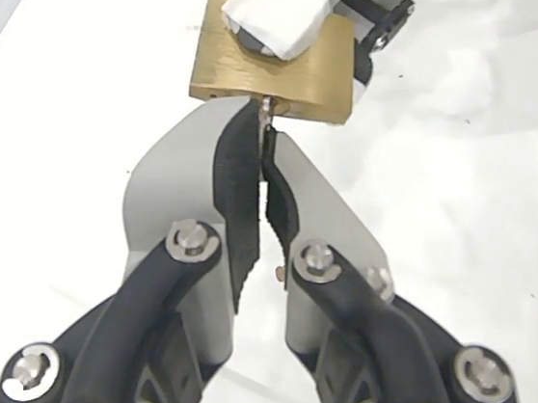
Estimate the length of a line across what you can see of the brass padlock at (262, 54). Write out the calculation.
Actual size: about 4.4 cm
Opposite edges: (198, 42), (352, 73)
Size in the image = sqrt((352 - 198)^2 + (73 - 42)^2) = 157 px
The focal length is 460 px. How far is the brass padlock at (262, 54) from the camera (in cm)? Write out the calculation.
Depth = focal length * actual size / size in the image = 460 * 4.4 / 157 = 12.9 cm
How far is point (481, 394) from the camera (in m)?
0.070
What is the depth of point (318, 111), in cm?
12.9
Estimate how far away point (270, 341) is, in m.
0.291
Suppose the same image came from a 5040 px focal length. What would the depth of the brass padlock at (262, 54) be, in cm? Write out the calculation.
Depth = focal length * actual size / size in the image = 5040 * 4.4 / 157 = 141.2 cm
